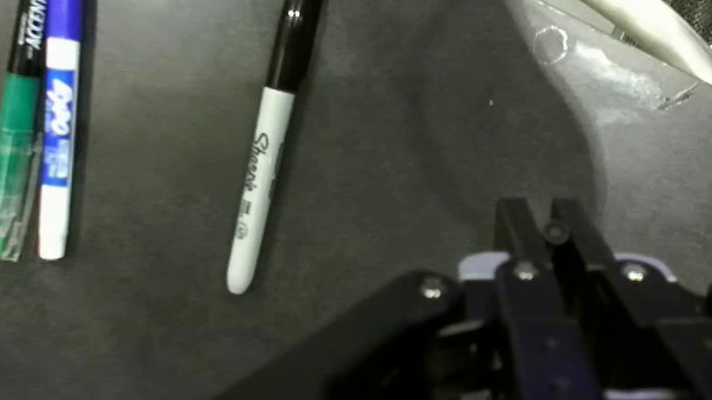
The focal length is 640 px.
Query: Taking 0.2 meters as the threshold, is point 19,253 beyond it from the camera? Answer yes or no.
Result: Yes.
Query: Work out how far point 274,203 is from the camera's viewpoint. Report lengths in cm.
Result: Point 274,203 has a depth from the camera of 27.4 centimeters.
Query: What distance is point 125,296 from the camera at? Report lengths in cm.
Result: The estimated depth of point 125,296 from the camera is 29.0 centimeters.
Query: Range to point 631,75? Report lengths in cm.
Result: Point 631,75 lies at roughly 24.7 centimeters from the camera.
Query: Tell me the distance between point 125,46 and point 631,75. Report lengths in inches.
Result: Straight-line distance, point 125,46 to point 631,75: 8.1 inches.
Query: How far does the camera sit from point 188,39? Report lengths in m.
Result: From the lens, point 188,39 is about 0.267 meters away.
